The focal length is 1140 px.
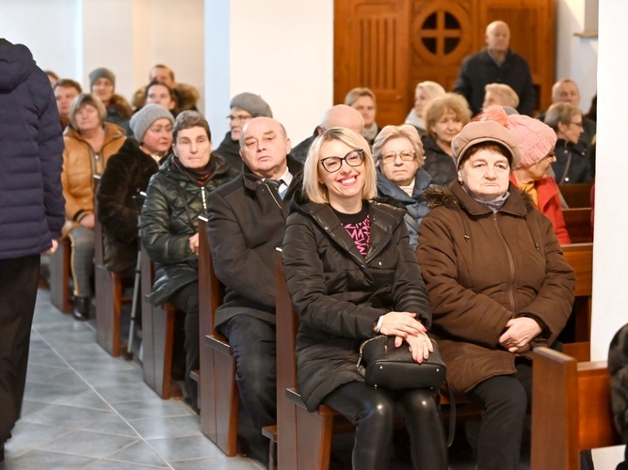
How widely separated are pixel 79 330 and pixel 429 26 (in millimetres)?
5377

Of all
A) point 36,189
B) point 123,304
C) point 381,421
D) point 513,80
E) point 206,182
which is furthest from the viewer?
point 513,80

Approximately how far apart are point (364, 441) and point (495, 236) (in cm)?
91

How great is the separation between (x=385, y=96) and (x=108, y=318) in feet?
16.3

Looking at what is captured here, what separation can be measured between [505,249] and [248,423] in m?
1.60

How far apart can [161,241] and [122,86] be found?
7732mm

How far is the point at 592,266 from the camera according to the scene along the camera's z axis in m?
4.12

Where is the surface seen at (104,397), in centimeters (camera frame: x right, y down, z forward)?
(-99, 77, 539)

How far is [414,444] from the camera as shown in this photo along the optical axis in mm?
3509

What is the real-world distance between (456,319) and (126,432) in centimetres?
170

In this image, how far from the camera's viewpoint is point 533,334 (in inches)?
150

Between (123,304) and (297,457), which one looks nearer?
(297,457)

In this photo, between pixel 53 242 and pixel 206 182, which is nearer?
pixel 53 242

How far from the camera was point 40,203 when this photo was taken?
423cm

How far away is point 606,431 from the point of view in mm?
2649

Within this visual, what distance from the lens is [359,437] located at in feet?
11.4

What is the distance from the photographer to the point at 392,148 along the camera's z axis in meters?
4.76

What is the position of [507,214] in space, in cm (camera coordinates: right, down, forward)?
(68, -7, 398)

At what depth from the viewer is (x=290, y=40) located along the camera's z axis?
7.64m

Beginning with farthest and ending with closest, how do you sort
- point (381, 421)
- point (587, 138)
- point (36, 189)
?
point (587, 138), point (36, 189), point (381, 421)

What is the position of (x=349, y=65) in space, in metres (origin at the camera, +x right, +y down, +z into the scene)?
(0.33, -1.55, 10.41)

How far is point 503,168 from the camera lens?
399cm

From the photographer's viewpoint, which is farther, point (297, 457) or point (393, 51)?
point (393, 51)
